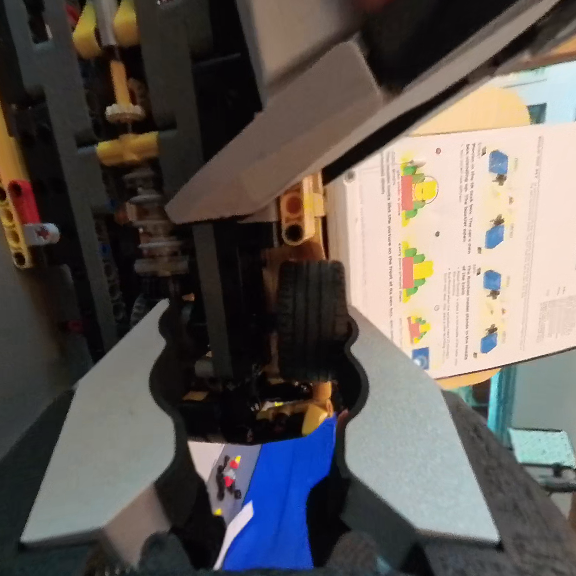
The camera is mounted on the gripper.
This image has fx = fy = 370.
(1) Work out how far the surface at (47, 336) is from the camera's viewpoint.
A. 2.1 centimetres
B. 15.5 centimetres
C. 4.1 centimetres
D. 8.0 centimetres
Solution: B.
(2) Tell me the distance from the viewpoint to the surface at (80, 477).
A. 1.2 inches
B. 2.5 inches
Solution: B.
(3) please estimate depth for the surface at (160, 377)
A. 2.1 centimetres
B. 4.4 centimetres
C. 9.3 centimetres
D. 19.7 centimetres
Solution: C.
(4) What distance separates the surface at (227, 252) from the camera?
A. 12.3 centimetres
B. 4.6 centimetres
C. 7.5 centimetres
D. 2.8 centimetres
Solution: A.
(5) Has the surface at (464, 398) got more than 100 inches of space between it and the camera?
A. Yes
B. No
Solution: A.
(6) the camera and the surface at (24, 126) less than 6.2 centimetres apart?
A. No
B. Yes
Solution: A.
